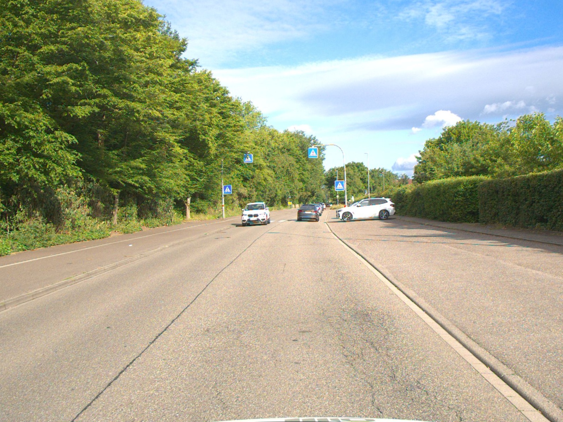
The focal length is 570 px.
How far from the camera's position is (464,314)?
728 cm

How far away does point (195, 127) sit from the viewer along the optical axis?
44530 millimetres

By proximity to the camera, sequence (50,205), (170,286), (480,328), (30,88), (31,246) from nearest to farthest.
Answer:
(480,328) → (170,286) → (31,246) → (30,88) → (50,205)

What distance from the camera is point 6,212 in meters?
21.8

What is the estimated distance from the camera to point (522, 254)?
41.0 ft

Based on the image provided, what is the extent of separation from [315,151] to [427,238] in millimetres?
27862

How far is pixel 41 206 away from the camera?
2290 cm

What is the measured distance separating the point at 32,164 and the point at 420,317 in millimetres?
16638

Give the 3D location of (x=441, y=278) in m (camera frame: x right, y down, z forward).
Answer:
(2.95, 1.18, 10.40)

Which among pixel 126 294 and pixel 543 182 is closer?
pixel 126 294

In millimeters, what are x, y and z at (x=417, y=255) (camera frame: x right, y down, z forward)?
(3480, 1091, 14416)

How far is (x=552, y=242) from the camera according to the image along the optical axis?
51.9ft

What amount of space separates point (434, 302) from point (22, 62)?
674 inches

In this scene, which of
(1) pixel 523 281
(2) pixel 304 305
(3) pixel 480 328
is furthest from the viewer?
(1) pixel 523 281

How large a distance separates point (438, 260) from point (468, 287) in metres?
4.20

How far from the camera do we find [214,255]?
1673 centimetres

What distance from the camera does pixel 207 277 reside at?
1166cm

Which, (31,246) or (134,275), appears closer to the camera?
(134,275)

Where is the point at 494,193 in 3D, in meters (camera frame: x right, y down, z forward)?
(9.72, -0.78, 25.67)

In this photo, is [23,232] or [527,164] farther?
[527,164]

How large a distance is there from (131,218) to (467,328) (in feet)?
95.8

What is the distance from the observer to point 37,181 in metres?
24.0

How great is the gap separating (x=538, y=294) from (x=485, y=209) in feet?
64.8
